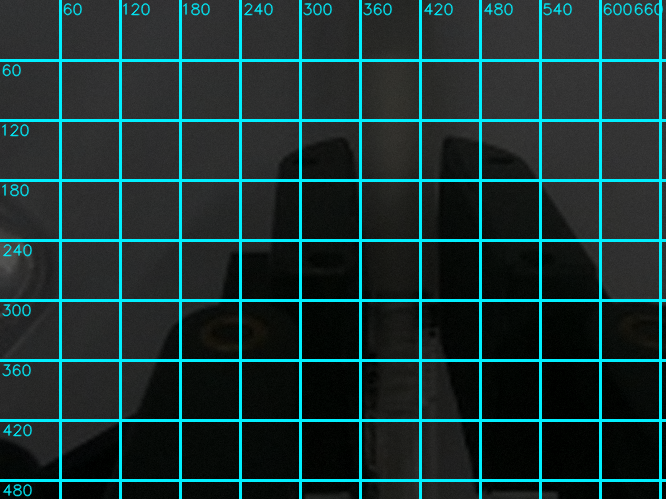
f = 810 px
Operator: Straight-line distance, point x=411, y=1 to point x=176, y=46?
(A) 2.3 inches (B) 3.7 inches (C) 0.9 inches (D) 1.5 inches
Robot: (D)
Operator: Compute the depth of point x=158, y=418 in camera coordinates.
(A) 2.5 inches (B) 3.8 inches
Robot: (A)
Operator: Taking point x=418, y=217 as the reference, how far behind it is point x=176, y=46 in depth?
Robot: 0.9 inches
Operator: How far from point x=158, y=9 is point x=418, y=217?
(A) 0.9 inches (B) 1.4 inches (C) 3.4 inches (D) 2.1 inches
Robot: (D)
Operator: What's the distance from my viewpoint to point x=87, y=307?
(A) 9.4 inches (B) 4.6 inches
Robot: (B)
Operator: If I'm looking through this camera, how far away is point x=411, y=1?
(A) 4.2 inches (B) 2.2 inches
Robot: (A)
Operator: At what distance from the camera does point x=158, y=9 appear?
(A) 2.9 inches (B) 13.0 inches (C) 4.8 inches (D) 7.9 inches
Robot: (C)
